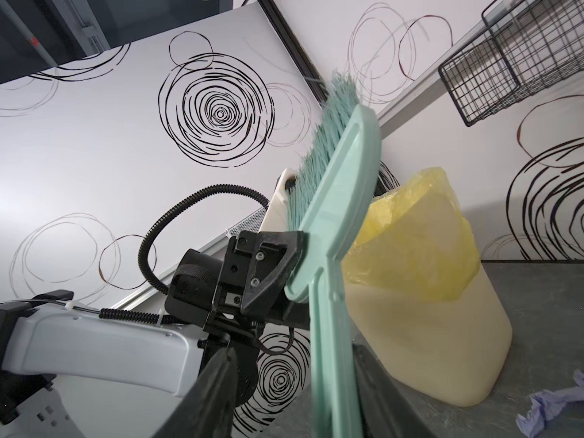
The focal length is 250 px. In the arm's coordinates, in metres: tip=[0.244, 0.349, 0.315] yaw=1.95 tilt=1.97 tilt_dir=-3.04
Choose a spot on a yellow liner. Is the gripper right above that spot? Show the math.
Yellow liner: pixel (411, 227)
Spot straight below the gripper: below the picture
Offset right in the picture: about 0.155 m
Offset up in the picture: about 0.218 m
Picture right, in the arm's axes = (cos(yaw), sin(yaw)) = (cos(1.95), sin(1.95)) = (-0.370, 0.929)
Picture up, in the arm's axes = (-sin(yaw), cos(yaw)) = (-0.929, -0.370)
Move = offset right * picture right + offset up * picture up = 0.155 * (-0.370, 0.929) + 0.218 * (-0.929, -0.370) = (-0.260, 0.063) m
New position = tip + move = (0.244, 0.349) + (-0.260, 0.063) = (-0.016, 0.412) m
Length of the move = sqrt((-0.260)^2 + 0.063^2) = 0.268 m
Lined up (within 0.02 m)? 0.268 >= 0.02, so no
